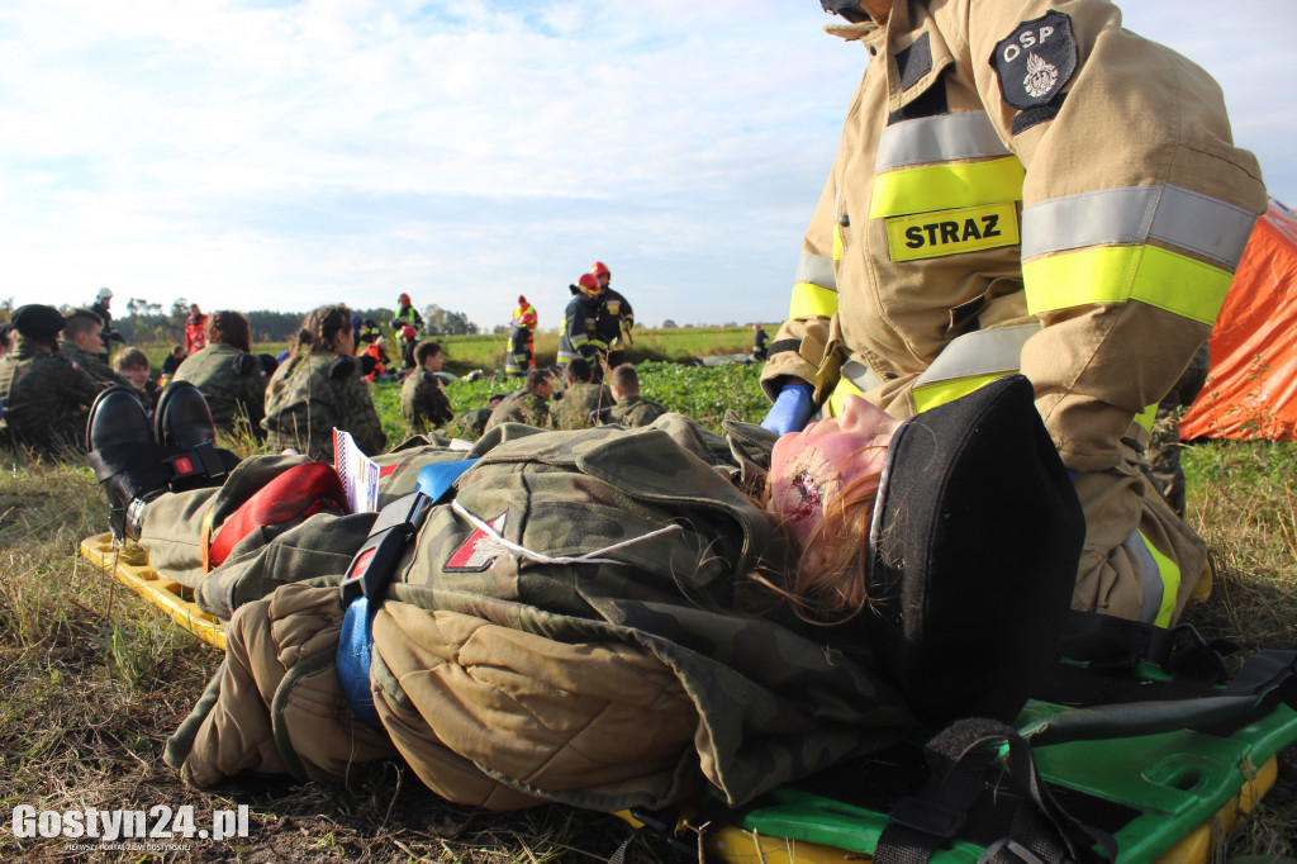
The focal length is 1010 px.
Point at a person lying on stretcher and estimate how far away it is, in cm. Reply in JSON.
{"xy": [611, 594], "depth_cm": 85.0}
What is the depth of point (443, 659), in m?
0.876
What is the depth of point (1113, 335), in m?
0.943
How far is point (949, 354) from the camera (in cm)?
117.8
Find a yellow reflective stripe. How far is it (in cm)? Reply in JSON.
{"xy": [1126, 280], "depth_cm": 93.9}
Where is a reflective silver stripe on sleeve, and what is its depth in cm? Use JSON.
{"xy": [1136, 222], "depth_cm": 93.6}
